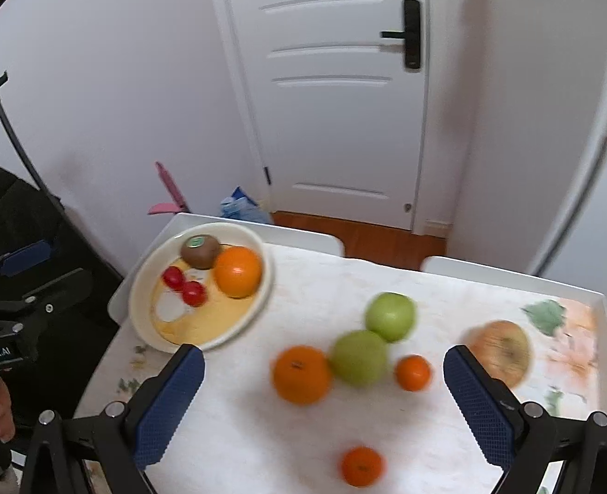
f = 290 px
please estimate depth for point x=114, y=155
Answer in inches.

26.5 inches.

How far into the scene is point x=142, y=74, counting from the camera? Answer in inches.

26.2 inches.

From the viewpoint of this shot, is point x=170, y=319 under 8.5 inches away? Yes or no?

No.

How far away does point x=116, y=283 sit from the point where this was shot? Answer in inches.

22.4 inches.

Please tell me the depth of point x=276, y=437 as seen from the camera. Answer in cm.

22.2 centimeters.

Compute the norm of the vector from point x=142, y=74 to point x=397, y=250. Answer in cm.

127.7 centimeters.

